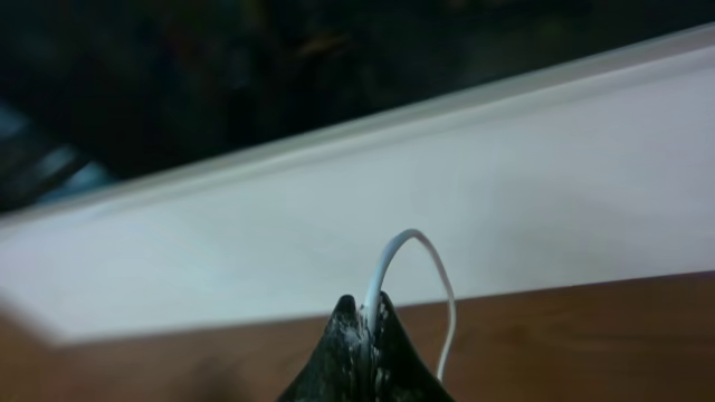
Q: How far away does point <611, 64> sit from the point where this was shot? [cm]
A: 43 centimetres
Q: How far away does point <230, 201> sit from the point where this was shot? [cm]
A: 60 centimetres
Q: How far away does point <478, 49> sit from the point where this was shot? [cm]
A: 49 centimetres
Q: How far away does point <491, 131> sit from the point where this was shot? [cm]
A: 47 centimetres
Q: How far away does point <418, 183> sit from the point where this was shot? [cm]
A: 53 centimetres
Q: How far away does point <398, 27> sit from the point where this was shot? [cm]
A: 50 centimetres
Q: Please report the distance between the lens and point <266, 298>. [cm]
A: 75 centimetres
